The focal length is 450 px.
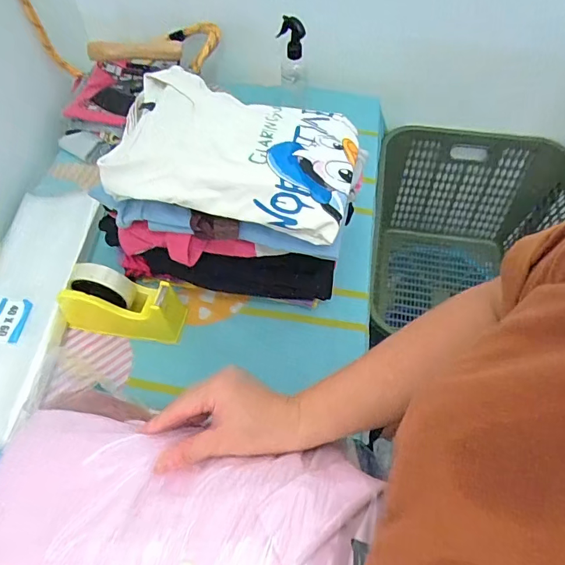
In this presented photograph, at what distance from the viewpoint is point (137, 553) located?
328 mm

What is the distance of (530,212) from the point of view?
1.159 metres

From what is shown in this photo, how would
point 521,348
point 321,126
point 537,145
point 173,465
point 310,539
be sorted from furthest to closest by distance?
point 537,145
point 321,126
point 173,465
point 310,539
point 521,348

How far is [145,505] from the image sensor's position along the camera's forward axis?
1.125ft

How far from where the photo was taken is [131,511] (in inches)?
13.42

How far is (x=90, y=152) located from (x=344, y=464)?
0.733 m

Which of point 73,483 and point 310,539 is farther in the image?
point 73,483

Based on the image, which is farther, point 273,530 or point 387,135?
point 387,135

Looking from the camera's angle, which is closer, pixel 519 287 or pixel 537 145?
pixel 519 287

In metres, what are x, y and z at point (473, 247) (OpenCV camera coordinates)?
(0.523, -0.096, 1.241)

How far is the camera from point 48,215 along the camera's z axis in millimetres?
731

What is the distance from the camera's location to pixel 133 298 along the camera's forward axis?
61.9 cm

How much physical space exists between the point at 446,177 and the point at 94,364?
92.0 centimetres

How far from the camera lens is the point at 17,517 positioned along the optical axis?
14.28 inches

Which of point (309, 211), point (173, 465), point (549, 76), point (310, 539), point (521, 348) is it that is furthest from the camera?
point (549, 76)

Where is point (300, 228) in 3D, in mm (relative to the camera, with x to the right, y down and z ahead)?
(22, -65, 538)

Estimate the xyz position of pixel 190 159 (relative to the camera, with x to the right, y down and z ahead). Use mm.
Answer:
(-110, -147, 542)

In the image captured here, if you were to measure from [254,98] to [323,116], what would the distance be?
0.424 metres

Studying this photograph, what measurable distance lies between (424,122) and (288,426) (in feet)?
2.872

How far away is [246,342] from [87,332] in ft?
0.742

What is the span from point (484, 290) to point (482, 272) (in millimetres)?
930

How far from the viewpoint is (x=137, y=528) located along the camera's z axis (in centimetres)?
33.5

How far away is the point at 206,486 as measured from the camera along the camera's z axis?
0.346 m
